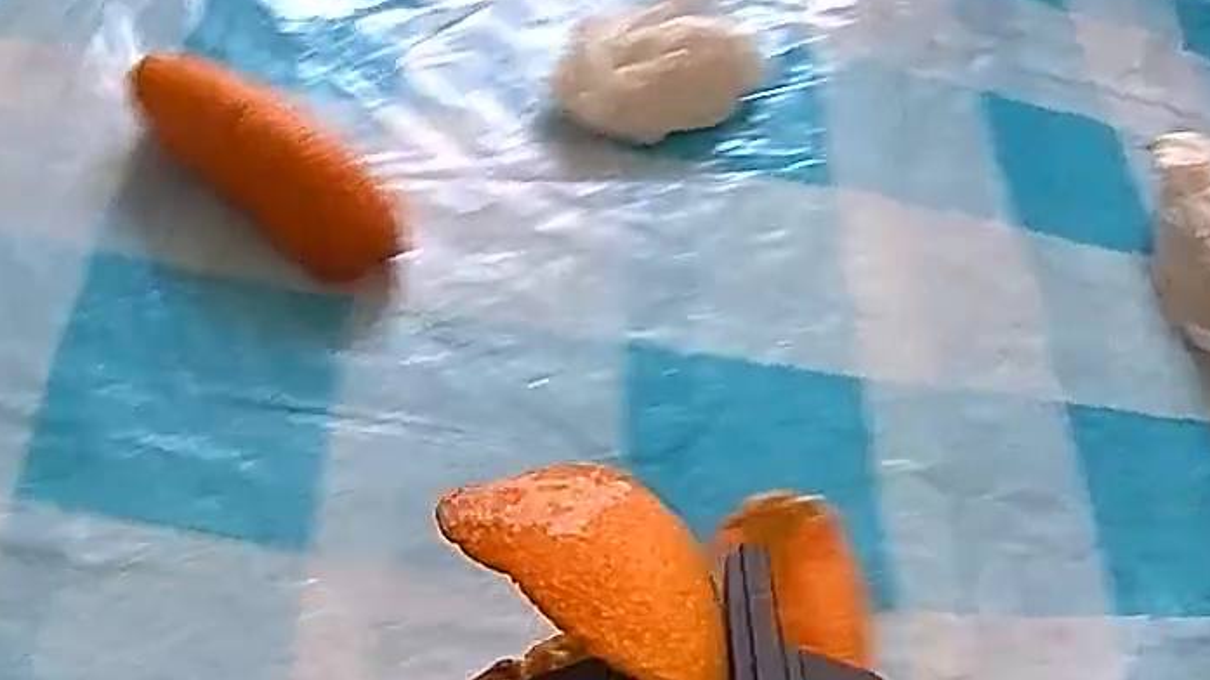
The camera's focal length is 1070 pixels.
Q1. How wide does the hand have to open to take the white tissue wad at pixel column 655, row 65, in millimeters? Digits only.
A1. 35

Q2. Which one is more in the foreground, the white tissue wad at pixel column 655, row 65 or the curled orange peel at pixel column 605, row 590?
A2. curled orange peel

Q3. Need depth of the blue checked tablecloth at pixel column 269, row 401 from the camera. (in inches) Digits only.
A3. 7.4

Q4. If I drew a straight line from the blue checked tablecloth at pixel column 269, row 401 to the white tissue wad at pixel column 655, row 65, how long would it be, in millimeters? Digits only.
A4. 123

